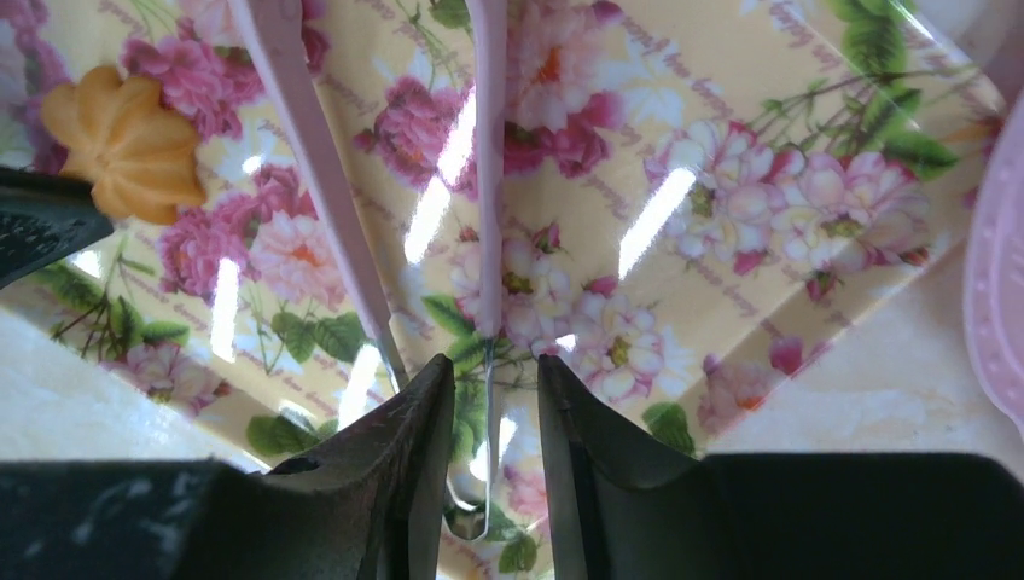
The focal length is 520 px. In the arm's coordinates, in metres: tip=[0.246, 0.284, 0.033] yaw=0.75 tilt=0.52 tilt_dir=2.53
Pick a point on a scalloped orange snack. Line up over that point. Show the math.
Scalloped orange snack: at (129, 139)
Where the gripper would land: (505, 341)
Offset right in the picture ≈ -0.100 m
Offset up in the picture ≈ 0.060 m
Picture right, in the arm's axes = (cos(yaw), sin(yaw)) = (cos(0.75), sin(0.75)) = (0.732, 0.682)
Picture up, in the arm's axes = (-sin(yaw), cos(yaw)) = (-0.682, 0.732)
Move = offset right × picture right + offset up × picture up = -0.100 × (0.732, 0.682) + 0.060 × (-0.682, 0.732) = (-0.114, -0.024) m
Goal = tip + move = (0.246, 0.284) + (-0.114, -0.024) = (0.132, 0.260) m
Distance to move = √((-0.114)² + (-0.024)²) = 0.116 m
Lined up already (within 0.02 m)? 0.116 ≥ 0.02, so no
